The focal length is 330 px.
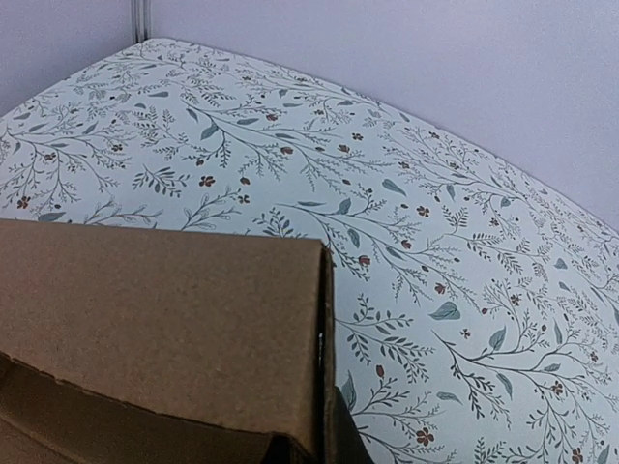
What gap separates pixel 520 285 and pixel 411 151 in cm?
23.0

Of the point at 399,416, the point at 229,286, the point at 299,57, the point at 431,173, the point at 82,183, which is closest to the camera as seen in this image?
the point at 229,286

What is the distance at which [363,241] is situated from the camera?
1.016 ft

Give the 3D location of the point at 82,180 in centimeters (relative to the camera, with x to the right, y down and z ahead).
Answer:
(-24.2, -5.3, 29.0)

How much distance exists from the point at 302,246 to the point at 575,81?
0.548 metres

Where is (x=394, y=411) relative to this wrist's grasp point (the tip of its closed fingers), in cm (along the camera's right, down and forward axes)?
(5.9, 7.9, 11.6)

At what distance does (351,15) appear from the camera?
44.7 cm

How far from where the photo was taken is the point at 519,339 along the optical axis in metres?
0.267

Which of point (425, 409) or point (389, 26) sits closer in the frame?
point (425, 409)

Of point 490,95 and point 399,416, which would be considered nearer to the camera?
point 399,416

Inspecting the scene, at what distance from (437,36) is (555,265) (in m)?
0.369

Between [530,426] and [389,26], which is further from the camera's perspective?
[389,26]

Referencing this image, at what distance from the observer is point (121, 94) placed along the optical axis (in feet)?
1.341

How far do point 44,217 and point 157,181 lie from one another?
0.126 meters

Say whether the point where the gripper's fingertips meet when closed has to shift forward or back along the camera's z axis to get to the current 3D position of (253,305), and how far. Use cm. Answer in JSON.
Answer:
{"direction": "back", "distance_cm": 3.5}

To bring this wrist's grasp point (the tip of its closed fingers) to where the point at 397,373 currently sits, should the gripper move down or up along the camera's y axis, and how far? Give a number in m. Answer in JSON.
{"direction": "down", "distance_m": 0.057}

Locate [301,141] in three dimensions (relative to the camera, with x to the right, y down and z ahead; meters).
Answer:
(-0.012, -0.108, 0.397)

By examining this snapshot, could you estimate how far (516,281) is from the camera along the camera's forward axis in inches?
12.40

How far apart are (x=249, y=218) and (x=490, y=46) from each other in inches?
16.87

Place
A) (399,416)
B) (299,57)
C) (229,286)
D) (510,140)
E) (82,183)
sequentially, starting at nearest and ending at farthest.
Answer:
(229,286)
(399,416)
(82,183)
(510,140)
(299,57)

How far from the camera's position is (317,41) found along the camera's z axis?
49.5 cm

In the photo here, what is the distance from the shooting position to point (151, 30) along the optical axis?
584 mm

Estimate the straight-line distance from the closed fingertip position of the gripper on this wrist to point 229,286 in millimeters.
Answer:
55

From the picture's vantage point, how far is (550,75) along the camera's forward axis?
0.373 meters

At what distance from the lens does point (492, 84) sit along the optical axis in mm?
428

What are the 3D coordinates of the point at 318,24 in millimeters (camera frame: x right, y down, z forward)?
(13, -340, 475)

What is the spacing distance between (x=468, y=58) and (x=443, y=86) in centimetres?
6.4
